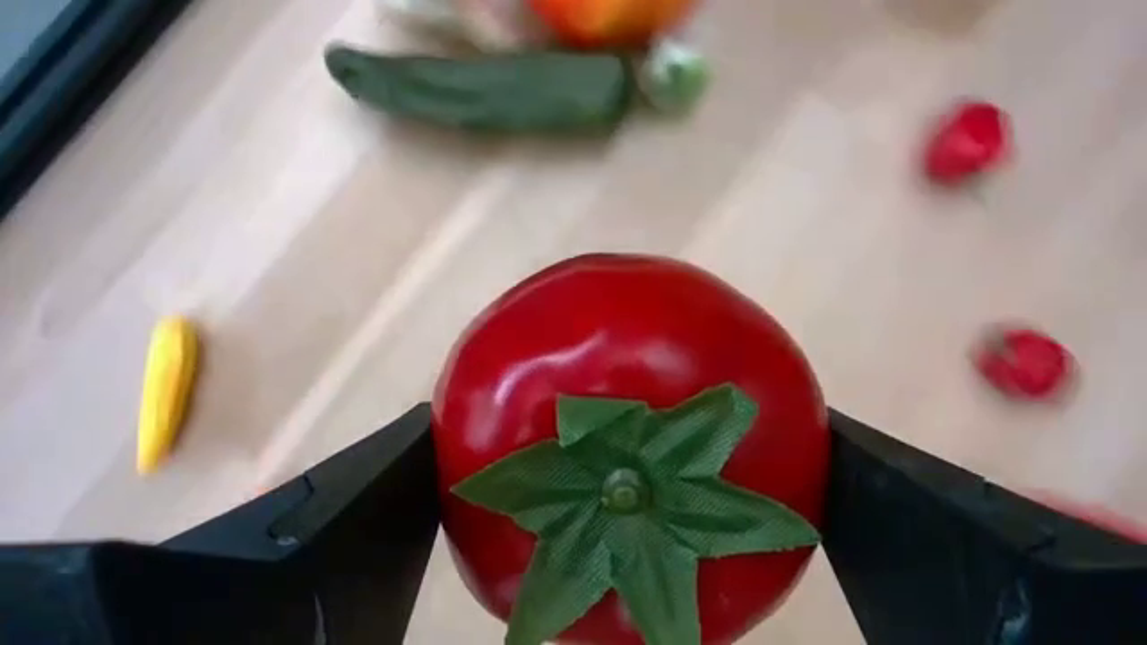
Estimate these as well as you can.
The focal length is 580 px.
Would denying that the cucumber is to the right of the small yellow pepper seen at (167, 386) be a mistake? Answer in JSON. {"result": "yes"}
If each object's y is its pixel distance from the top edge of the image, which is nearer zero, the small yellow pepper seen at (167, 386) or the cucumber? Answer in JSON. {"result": "the cucumber"}
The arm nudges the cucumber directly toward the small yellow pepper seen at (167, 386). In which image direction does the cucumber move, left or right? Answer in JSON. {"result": "left"}
